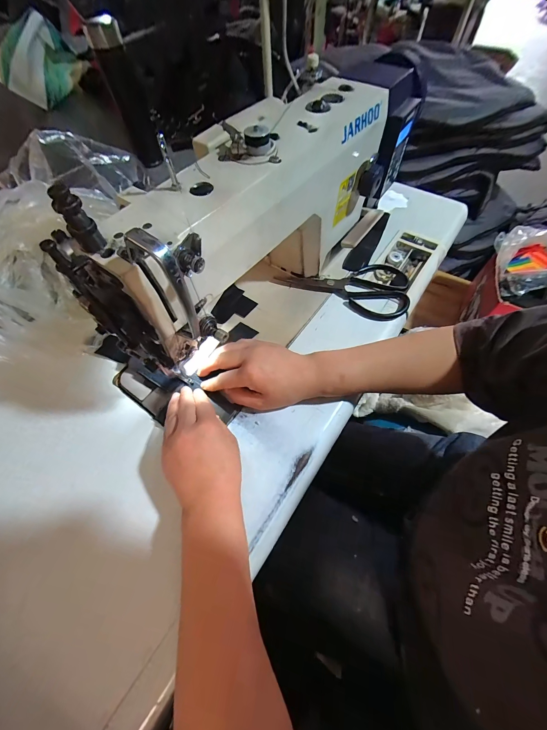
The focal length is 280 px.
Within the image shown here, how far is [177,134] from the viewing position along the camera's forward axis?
2.558 ft

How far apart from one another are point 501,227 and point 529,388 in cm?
167.5

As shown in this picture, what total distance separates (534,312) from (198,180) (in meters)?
0.363

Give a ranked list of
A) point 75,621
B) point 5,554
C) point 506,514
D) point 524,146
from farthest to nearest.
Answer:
point 524,146 > point 5,554 > point 75,621 > point 506,514

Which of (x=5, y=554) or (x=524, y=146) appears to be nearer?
(x=5, y=554)

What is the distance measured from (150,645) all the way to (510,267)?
38.08 inches

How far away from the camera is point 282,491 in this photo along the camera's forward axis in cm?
32.6

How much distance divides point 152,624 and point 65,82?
1.489 metres

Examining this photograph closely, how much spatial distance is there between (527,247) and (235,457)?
89.0 cm

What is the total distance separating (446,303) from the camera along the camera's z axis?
0.879 meters

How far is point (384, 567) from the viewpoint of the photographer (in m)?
0.357

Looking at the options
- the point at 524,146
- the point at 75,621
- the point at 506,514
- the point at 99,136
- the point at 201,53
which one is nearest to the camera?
the point at 506,514

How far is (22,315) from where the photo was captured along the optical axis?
1.340 feet

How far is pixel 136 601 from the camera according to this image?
0.933ft

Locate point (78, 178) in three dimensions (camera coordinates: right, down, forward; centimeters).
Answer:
(-31.7, -30.2, 44.6)

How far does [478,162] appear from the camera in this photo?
1.221 meters

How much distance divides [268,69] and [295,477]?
2.382 ft

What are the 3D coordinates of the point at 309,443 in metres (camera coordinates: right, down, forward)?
(0.045, 0.100, 0.353)

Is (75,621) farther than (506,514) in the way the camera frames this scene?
Yes

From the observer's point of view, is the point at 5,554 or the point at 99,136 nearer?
the point at 5,554

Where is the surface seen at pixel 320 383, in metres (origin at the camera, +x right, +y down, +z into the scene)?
(0.056, 0.023, 0.340)

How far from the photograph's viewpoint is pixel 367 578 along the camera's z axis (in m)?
0.351

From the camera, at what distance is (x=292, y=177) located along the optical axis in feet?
1.207
